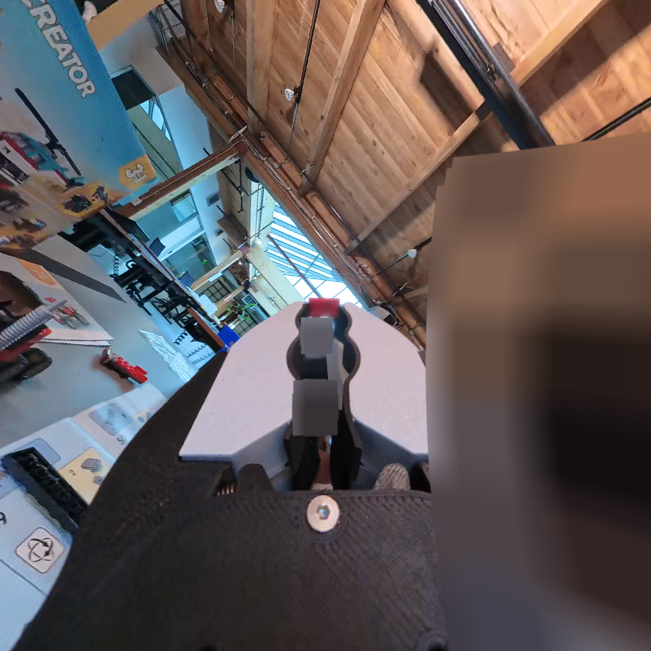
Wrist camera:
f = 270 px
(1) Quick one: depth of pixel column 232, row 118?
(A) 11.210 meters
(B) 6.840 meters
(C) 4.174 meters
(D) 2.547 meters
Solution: (C)
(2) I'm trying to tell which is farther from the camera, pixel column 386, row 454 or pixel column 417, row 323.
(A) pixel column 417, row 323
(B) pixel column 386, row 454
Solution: (A)
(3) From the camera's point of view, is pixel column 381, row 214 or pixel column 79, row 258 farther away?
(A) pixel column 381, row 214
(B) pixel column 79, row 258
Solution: (A)
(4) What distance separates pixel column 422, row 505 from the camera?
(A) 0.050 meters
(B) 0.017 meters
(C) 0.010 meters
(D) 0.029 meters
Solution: (A)
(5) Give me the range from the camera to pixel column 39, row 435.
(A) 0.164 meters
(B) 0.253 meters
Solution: (A)
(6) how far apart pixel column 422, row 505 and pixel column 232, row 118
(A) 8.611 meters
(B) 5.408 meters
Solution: (B)
